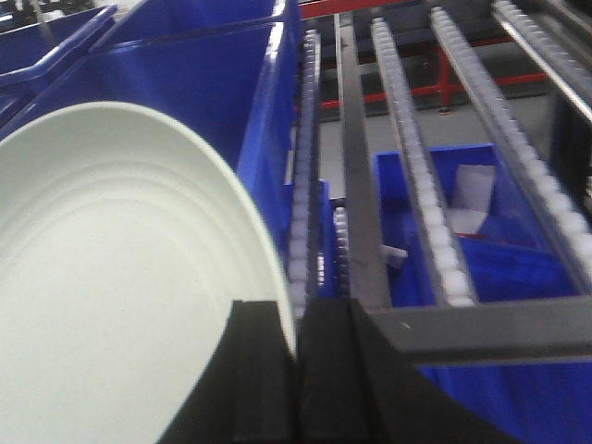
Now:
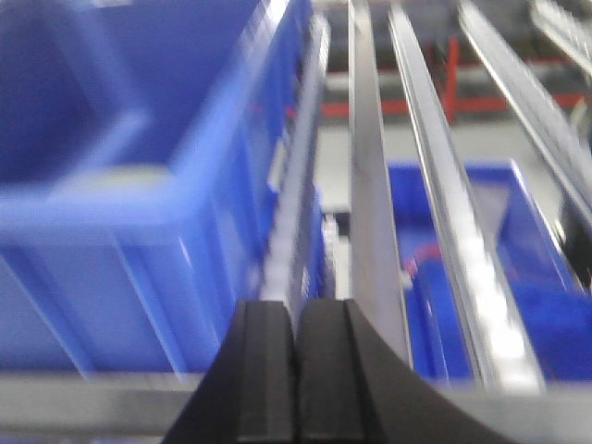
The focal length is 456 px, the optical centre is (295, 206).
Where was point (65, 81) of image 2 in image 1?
hidden
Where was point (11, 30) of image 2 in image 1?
[74, 79]
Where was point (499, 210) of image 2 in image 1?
[483, 183]
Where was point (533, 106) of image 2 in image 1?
[485, 98]
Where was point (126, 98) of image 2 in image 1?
hidden
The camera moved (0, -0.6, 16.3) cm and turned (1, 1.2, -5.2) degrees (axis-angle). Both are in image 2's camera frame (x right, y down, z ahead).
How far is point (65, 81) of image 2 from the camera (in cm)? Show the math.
In image 1: hidden, so can't triangulate
Estimated depth: about 63.9 cm
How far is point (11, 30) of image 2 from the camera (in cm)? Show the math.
In image 1: (74, 79)
Lens distortion: small
Corrected for the turn = (74, 79) rotated by (-1, -1.2, 5.2) degrees = (75, 66)
Shift in x = 75 - 11 = 64 px
Pixels from centre = 75 - 295 = -220 px
Depth = (focal length * move right - pixels from centre * move ahead) / shift = (456 * 0 - (-220) * 16.3) / 64 = (0 - (-3586)) / 64 = 3586 / 64 = 56.0 cm
